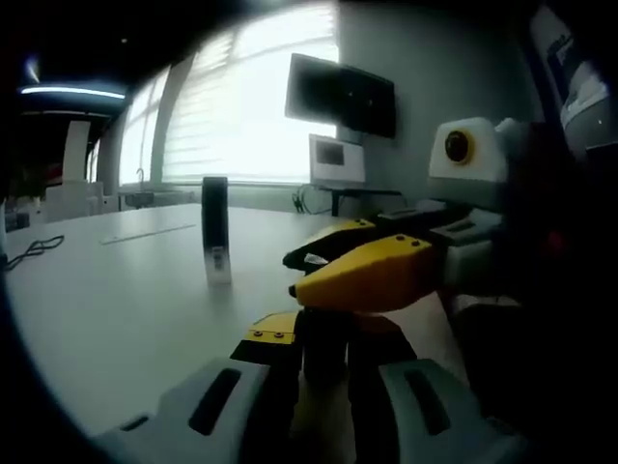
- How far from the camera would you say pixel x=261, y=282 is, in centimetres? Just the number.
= 23.7
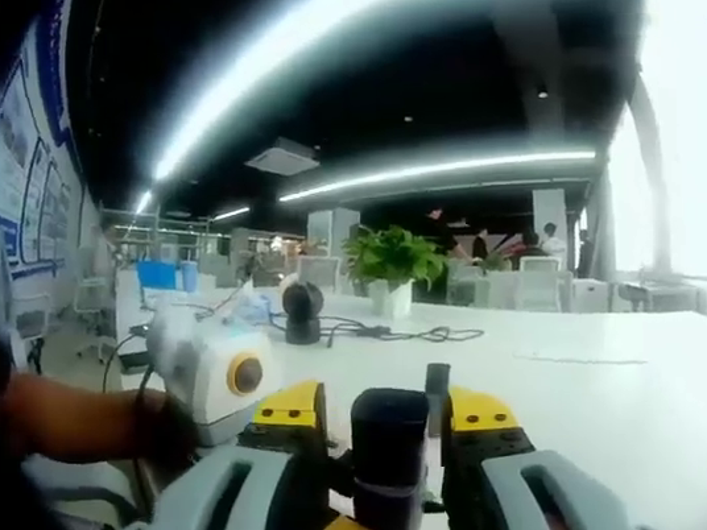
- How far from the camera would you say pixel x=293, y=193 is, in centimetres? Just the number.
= 501.1
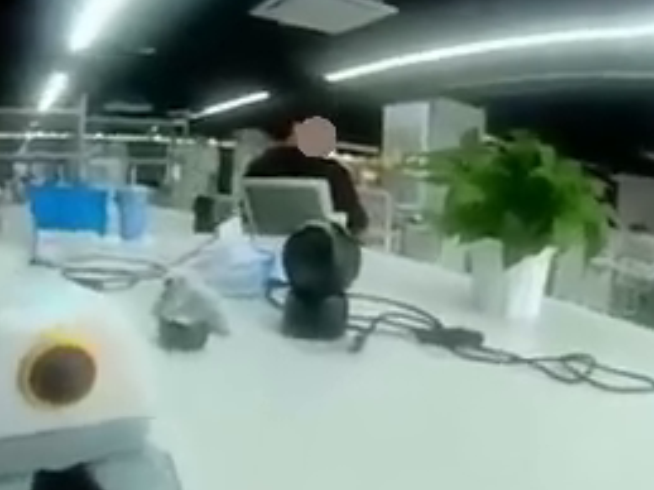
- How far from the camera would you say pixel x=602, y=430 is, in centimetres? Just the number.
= 44.2
